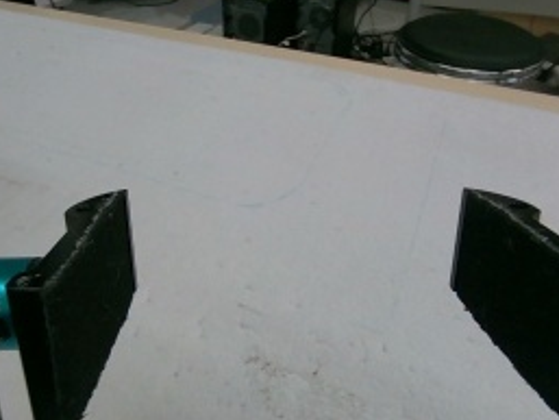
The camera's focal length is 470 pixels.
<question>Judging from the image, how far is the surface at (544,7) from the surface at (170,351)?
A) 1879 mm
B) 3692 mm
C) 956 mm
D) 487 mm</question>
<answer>A</answer>
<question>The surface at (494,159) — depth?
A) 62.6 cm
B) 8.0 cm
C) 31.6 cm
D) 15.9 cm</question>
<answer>C</answer>
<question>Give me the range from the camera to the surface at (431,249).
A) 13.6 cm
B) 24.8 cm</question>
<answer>B</answer>
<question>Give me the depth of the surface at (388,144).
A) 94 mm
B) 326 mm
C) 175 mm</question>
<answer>B</answer>
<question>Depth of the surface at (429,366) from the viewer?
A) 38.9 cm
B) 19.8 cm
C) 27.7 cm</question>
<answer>B</answer>
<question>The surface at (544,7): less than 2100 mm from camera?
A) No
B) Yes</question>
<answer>B</answer>
